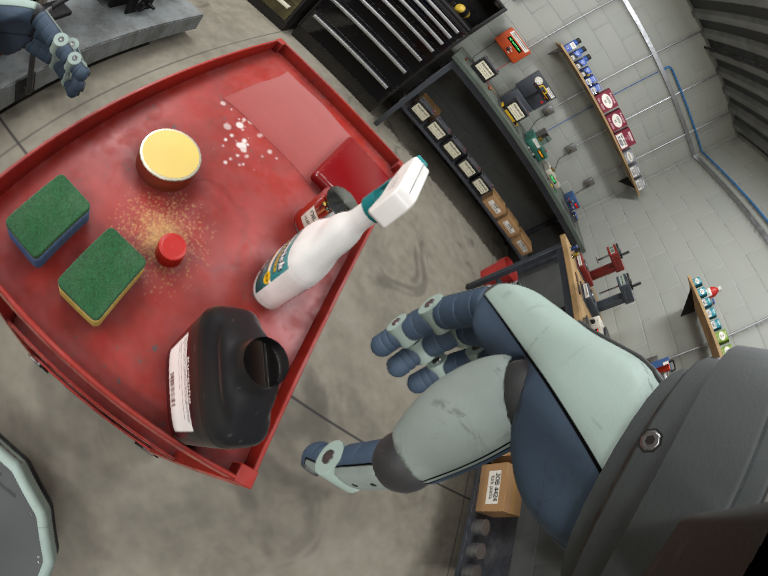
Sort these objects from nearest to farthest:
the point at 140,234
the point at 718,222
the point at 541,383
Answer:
the point at 541,383
the point at 140,234
the point at 718,222

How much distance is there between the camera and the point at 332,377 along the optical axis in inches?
61.12

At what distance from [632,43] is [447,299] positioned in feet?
11.77

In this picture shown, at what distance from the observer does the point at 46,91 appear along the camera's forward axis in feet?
2.81

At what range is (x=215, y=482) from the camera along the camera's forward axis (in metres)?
1.00

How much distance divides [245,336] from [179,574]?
1194 millimetres

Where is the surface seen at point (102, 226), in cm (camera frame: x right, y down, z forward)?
(-34.2, -7.5, 32.9)

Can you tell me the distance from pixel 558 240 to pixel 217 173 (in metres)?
3.55

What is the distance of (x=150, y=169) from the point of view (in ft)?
1.22

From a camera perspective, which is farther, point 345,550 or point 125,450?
point 345,550

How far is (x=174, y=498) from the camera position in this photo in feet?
2.87

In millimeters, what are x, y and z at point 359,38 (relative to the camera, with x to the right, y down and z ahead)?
(-189, -1928, 2254)

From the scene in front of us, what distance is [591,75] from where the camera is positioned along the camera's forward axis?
2211 millimetres

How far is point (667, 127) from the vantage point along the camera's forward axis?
2.40 metres

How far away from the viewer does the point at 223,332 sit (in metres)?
0.24

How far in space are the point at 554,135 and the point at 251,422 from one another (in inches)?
140.52

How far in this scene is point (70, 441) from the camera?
27.59 inches

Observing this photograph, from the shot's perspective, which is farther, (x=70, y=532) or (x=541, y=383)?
(x=70, y=532)

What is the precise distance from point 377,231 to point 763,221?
3.02m

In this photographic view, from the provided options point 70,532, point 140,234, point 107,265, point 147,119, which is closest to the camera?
point 107,265

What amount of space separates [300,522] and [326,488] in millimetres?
193

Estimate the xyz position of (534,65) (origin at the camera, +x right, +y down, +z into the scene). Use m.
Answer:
(1.343, -1.985, 2.519)

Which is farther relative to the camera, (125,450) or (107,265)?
(125,450)
